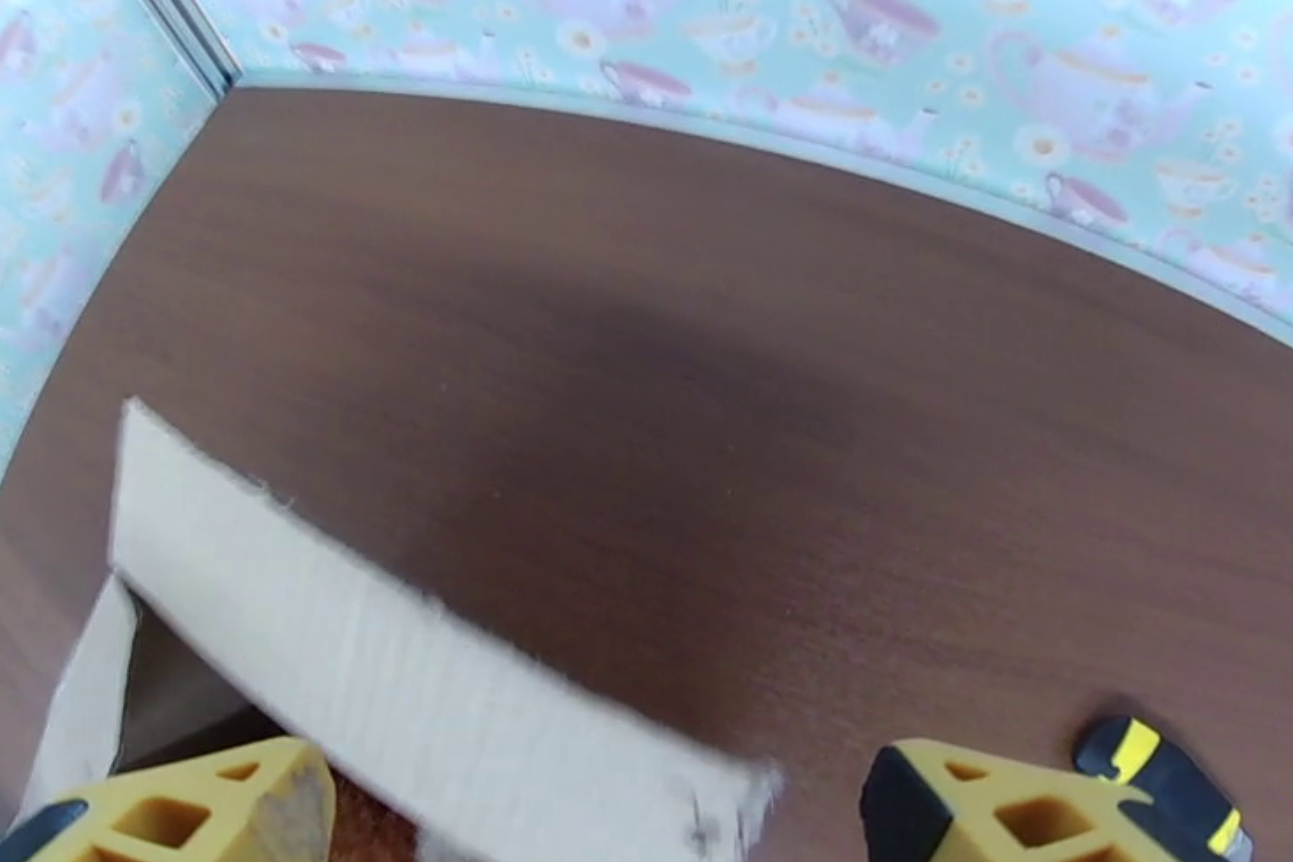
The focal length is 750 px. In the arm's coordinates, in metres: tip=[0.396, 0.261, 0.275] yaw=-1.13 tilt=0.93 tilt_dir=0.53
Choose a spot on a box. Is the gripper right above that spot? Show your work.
Box: at (233, 607)
Spot straight below the gripper: (658, 758)
Error right in the picture: about -0.126 m
Error up in the picture: about 0.034 m
Picture right, in the arm's axes = (cos(yaw), sin(yaw)) = (cos(-1.13), sin(-1.13)) = (0.427, -0.904)
Picture up, in the arm's axes = (-sin(yaw), cos(yaw)) = (0.904, 0.427)
Move = error right * picture right + error up * picture up = -0.126 * (0.427, -0.904) + 0.034 * (0.904, 0.427) = (-0.023, 0.128) m
Goal = tip + move = (0.396, 0.261) + (-0.023, 0.128) = (0.373, 0.389) m
Distance to move = sqrt((-0.023)^2 + 0.128^2) = 0.130 m
Lined up (within 0.02 m)? 0.130 >= 0.02, so no
